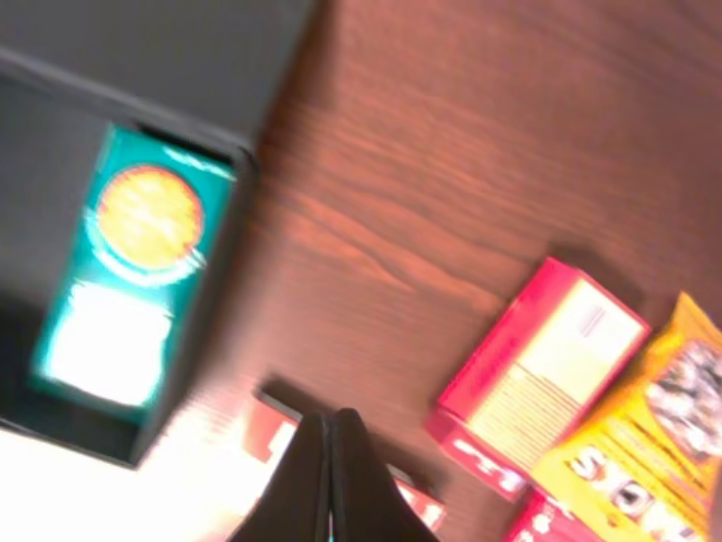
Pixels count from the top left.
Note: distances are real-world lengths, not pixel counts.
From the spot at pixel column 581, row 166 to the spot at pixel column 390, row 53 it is 0.150 metres.
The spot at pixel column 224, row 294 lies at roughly 0.322 metres from the camera.
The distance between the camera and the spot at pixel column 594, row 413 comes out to 0.333 metres.
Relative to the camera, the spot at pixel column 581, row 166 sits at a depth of 0.342 metres.
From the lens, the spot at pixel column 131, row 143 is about 0.269 metres away.
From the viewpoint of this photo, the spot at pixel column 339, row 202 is 0.325 metres away.
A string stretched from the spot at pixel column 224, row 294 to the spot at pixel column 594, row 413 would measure 0.258 metres.
